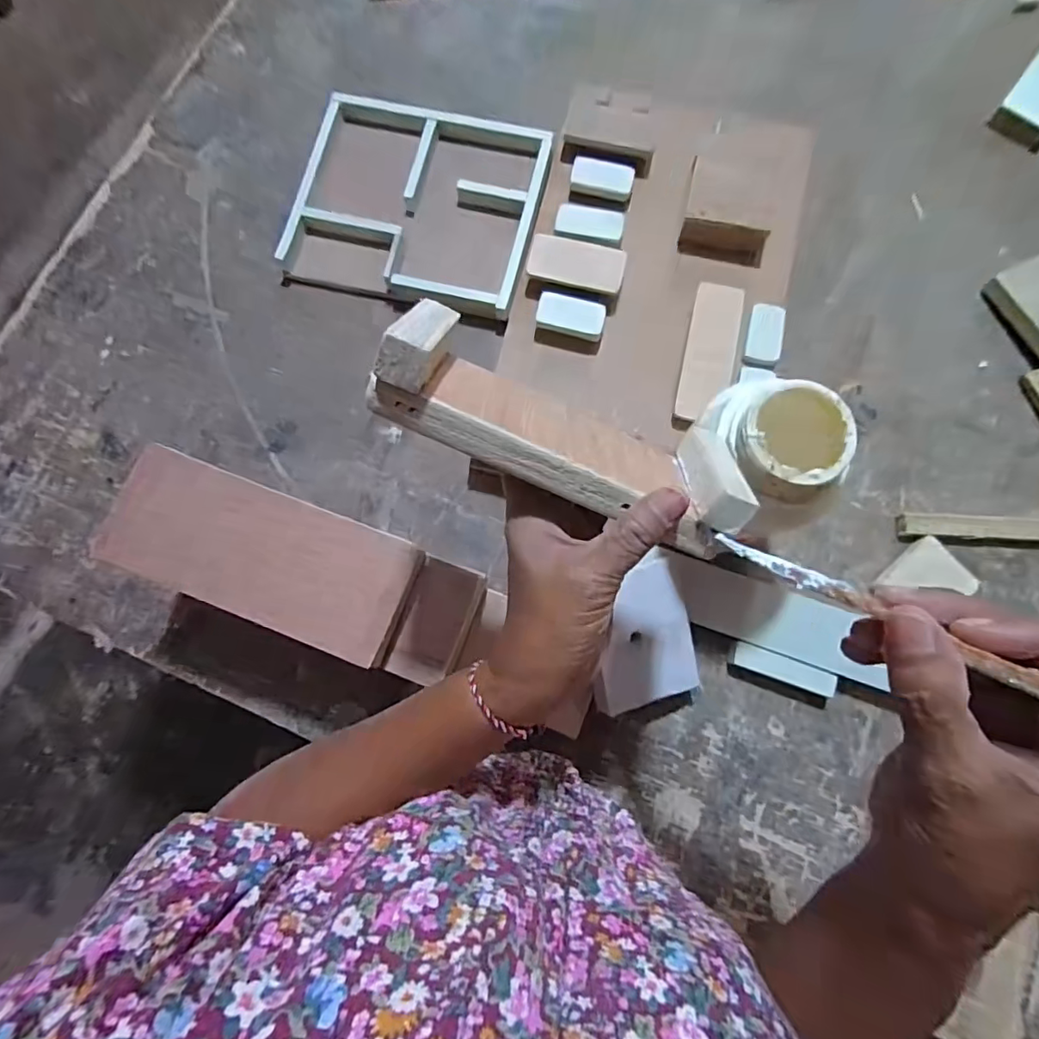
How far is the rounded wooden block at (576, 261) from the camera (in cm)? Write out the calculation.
Edges: (528, 254), (623, 276)
Real size ~ 8.7 cm
Size in the image = sqrt((623 - 528)**2 + (276 - 254)**2) = 98 px
Focal length ~ 540 px
Depth = focal length * real size / size in the image = 540 * 8.7 / 98 = 47.9 cm
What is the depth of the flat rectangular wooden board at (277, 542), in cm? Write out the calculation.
Edges: (114, 500), (399, 614)
Real size ~ 20.4 cm
Size in the image = sqrt((399 - 114)**2 + (614 - 500)**2) = 307 px
Depth = focal length * real size / size in the image = 540 * 20.4 / 307 = 35.9 cm
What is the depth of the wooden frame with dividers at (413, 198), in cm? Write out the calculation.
Edges: (302, 179), (534, 228)
Real size ~ 22.6 cm
Size in the image = sqrt((534 - 302)**2 + (228 - 179)**2) = 237 px
Depth = focal length * real size / size in the image = 540 * 22.6 / 237 = 51.5 cm
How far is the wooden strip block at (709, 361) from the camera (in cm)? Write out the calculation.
Edges: (719, 284), (694, 421)
Real size ~ 11.9 cm
Size in the image = sqrt((719 - 694)**2 + (421 - 284)**2) = 139 px
Depth = focal length * real size / size in the image = 540 * 11.9 / 139 = 46.2 cm
